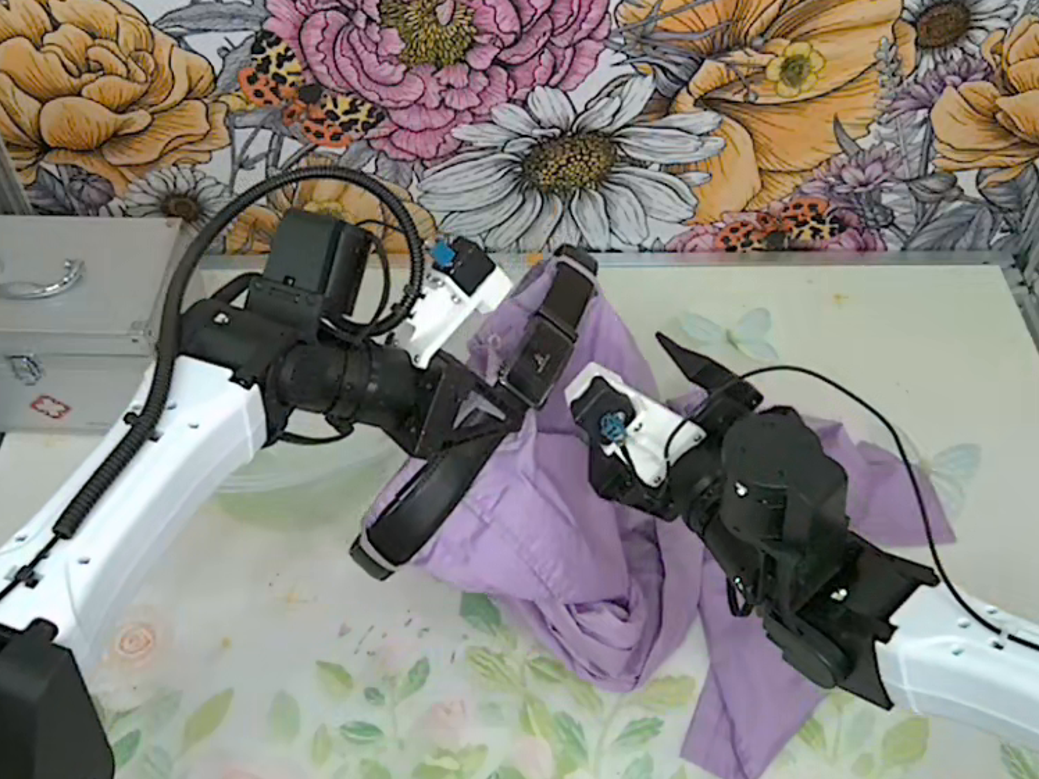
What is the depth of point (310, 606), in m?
0.959
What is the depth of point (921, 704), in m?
0.585
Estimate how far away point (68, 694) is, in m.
0.448
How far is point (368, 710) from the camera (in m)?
0.904
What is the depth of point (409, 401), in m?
0.714
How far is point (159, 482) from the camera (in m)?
0.524
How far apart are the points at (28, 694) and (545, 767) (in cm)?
53.4
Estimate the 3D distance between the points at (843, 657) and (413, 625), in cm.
44.2
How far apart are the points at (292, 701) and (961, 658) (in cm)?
56.4
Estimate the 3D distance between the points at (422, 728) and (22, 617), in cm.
49.4
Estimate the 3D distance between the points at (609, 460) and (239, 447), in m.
0.286
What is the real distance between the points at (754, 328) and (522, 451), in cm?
49.7
